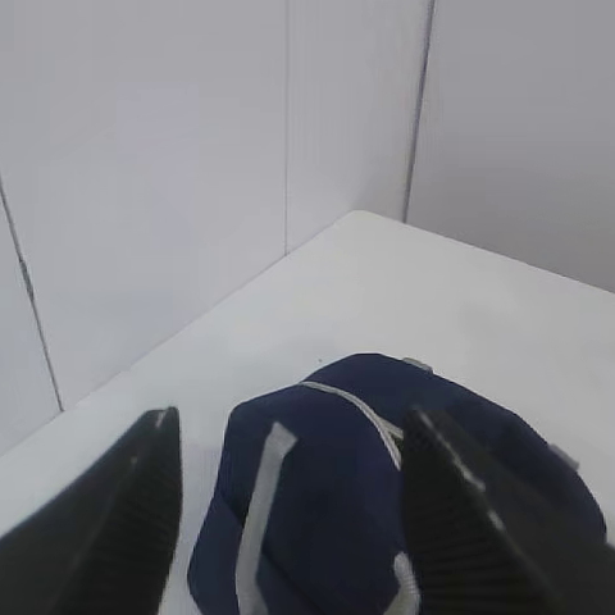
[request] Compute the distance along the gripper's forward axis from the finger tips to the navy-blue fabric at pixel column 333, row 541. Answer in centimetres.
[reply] ~16.2 cm
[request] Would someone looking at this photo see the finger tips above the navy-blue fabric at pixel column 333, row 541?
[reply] yes
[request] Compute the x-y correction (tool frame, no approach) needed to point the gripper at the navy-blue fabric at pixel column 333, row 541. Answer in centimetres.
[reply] right by 2.4 cm / down by 17.2 cm
